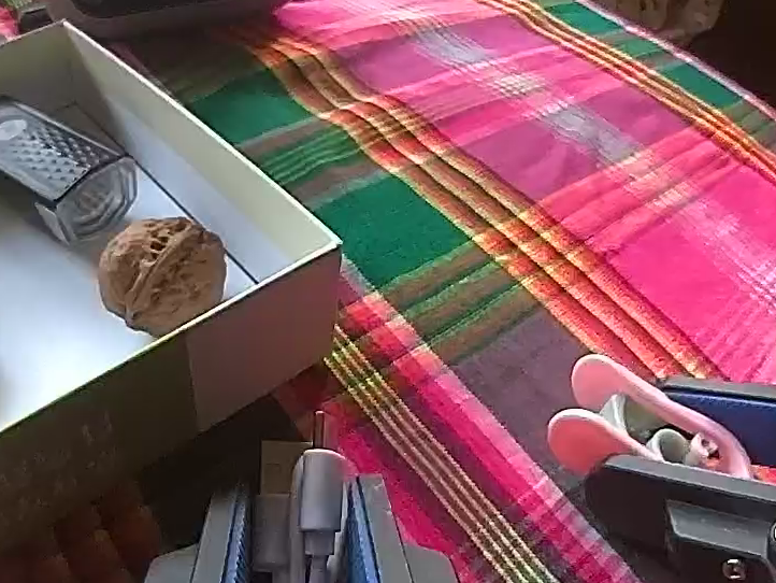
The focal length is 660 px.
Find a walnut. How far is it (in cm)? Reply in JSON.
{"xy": [160, 274], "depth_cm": 13.8}
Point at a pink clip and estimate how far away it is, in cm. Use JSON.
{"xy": [578, 440], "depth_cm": 12.6}
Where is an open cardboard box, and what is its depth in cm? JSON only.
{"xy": [40, 457], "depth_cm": 10.7}
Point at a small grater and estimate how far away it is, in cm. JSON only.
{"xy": [45, 172], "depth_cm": 16.1}
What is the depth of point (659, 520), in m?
0.112
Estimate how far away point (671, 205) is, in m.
0.198
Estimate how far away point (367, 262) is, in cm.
17.5
